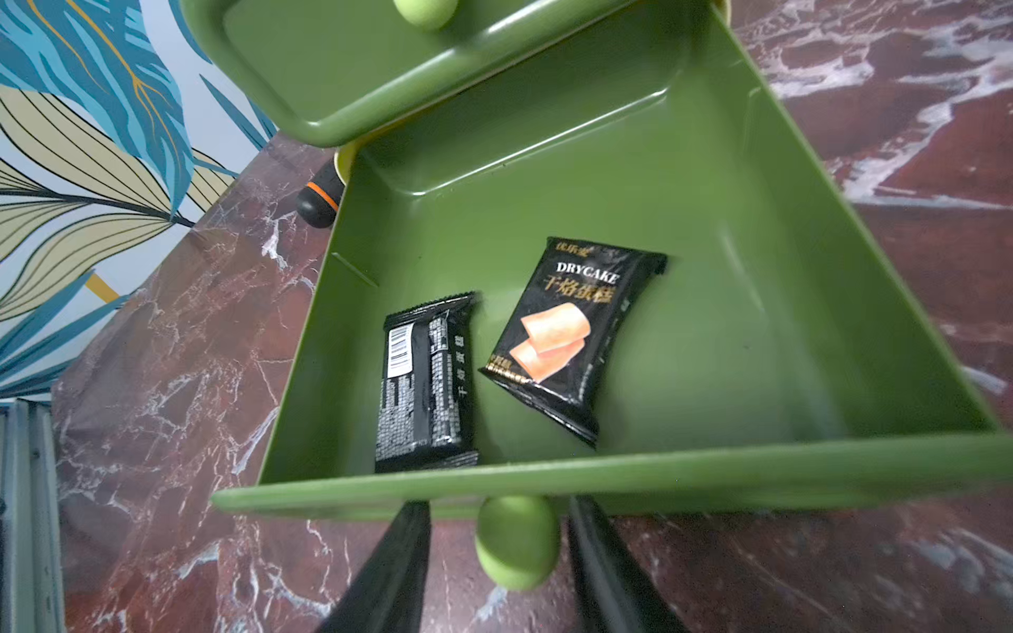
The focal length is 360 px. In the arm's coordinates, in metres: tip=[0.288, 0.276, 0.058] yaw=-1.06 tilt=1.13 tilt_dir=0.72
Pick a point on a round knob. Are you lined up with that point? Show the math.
Round knob: pixel (515, 542)
Going straight down, the gripper lands at: (500, 514)
Offset right in the image ≈ 0.003 m
Offset up in the image ≈ -0.006 m
Image right, in the arm's axes = (cos(yaw), sin(yaw)) = (cos(-1.06), sin(-1.06)) = (0.489, -0.872)
Image up, in the arm's axes = (-sin(yaw), cos(yaw)) = (0.872, 0.489)
Move = offset right · image right + offset up · image up = 0.003 · (0.489, -0.872) + (-0.006) · (0.872, 0.489) = (-0.004, -0.006) m
Goal = tip + move = (0.288, 0.276) + (-0.004, -0.006) = (0.284, 0.270) m
Distance to move = √((-0.004)² + (-0.006)²) = 0.007 m
Lined up (within 0.02 m)? 0.007 < 0.02, so yes
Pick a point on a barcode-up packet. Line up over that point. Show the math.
Barcode-up packet: pixel (424, 383)
Going straight down, the gripper lands at: (500, 514)
Offset right in the image ≈ -0.048 m
Offset up in the image ≈ 0.054 m
Image right, in the arm's axes = (cos(yaw), sin(yaw)) = (cos(-1.06), sin(-1.06)) = (0.489, -0.872)
Image up, in the arm's axes = (-sin(yaw), cos(yaw)) = (0.872, 0.489)
Move = offset right · image right + offset up · image up = -0.048 · (0.489, -0.872) + 0.054 · (0.872, 0.489) = (0.024, 0.068) m
Goal = tip + move = (0.288, 0.276) + (0.024, 0.068) = (0.312, 0.344) m
Distance to move = √(0.024² + 0.068²) = 0.072 m
Lined up already (within 0.02 m)? 0.072 ≥ 0.02, so no
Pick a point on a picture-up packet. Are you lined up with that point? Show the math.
Picture-up packet: pixel (570, 334)
Going straight down, the gripper lands at: (500, 514)
Offset right in the image ≈ 0.020 m
Offset up in the image ≈ 0.061 m
Image right, in the arm's axes = (cos(yaw), sin(yaw)) = (cos(-1.06), sin(-1.06)) = (0.489, -0.872)
Image up, in the arm's axes = (-sin(yaw), cos(yaw)) = (0.872, 0.489)
Move = offset right · image right + offset up · image up = 0.020 · (0.489, -0.872) + 0.061 · (0.872, 0.489) = (0.063, 0.012) m
Goal = tip + move = (0.288, 0.276) + (0.063, 0.012) = (0.351, 0.288) m
Distance to move = √(0.063² + 0.012²) = 0.064 m
Lined up (within 0.02 m)? 0.064 ≥ 0.02, so no
